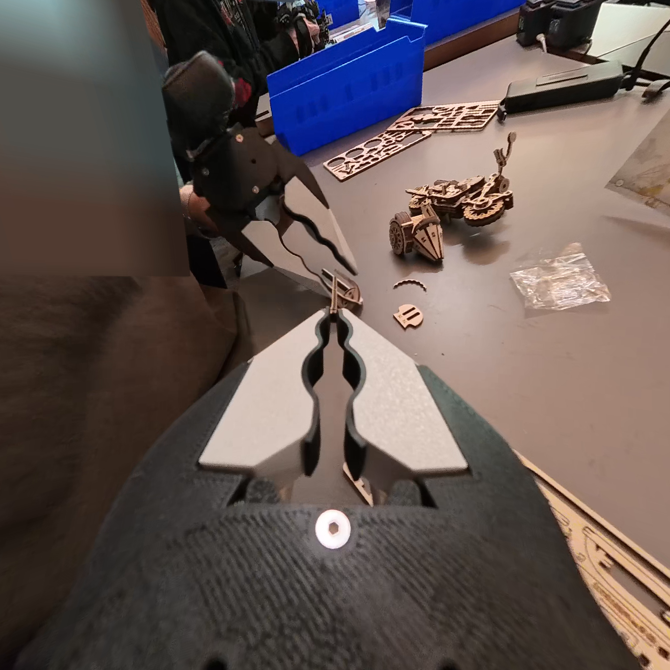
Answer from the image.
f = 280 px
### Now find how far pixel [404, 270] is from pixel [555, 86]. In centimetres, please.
36.5 centimeters.

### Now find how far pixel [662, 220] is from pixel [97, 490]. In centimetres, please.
46.8 centimeters.

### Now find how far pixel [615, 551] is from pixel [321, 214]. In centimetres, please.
28.8 centimeters.

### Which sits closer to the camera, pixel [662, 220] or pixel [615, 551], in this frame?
Pixel [615, 551].

